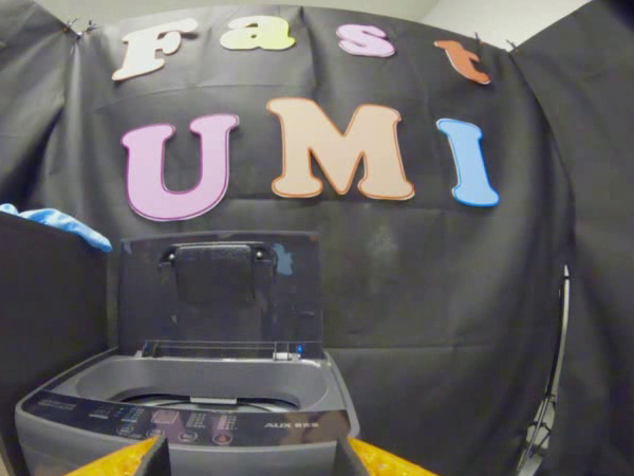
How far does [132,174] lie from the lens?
732 millimetres

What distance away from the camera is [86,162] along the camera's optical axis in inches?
28.71

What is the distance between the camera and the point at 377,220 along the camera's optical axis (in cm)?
76.1

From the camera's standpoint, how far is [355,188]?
773 mm

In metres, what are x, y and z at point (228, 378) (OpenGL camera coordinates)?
(-0.127, -0.233, -0.456)

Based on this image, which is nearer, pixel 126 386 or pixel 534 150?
pixel 126 386

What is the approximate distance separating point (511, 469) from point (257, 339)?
37.33 inches

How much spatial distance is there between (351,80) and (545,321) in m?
0.88

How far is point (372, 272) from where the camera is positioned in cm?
73.8

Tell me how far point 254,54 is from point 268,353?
0.86m

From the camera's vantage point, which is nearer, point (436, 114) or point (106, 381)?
point (106, 381)

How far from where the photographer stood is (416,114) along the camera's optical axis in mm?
838

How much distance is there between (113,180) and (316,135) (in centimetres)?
49.0

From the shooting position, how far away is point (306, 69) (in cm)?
82.5

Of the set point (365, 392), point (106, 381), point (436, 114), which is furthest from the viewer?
point (436, 114)

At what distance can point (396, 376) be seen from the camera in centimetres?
70.2

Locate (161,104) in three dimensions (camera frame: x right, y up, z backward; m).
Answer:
(-0.372, 0.417, -0.771)

